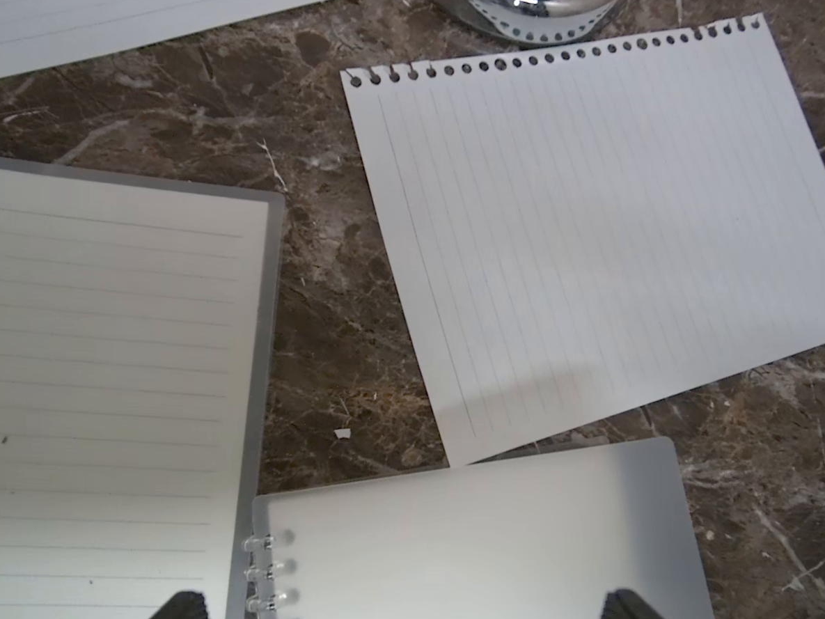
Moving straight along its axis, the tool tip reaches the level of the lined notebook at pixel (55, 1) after 19 centimeters.
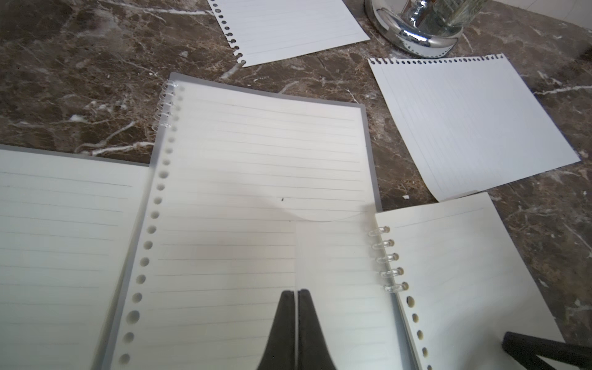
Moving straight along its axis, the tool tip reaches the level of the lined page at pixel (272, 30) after 23 centimeters.
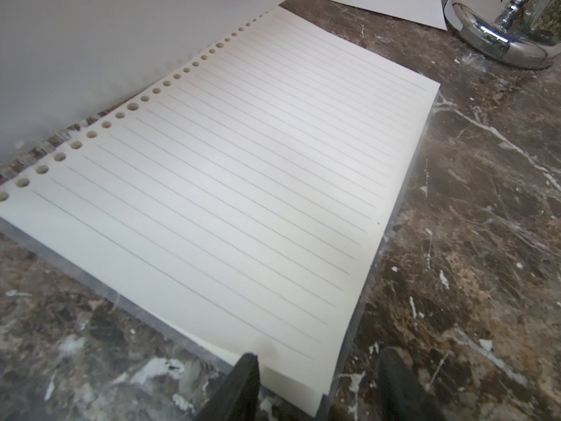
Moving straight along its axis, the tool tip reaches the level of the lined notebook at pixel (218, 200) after 7 centimeters.
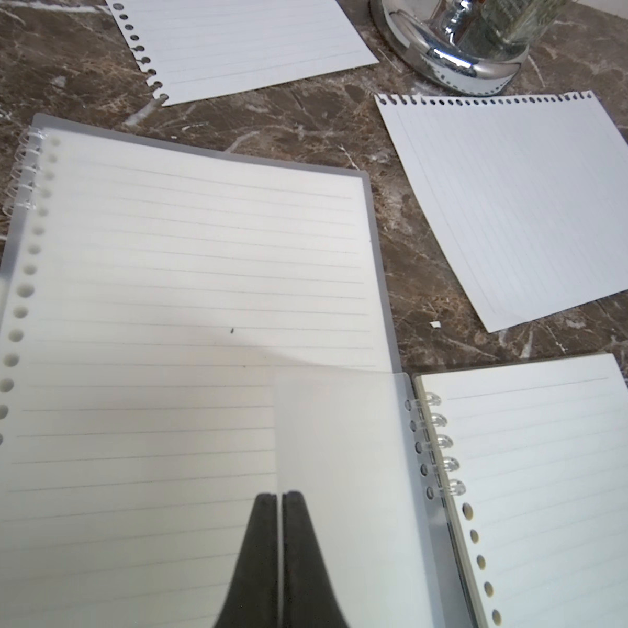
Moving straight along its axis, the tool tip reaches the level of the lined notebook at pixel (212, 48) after 23 centimeters.
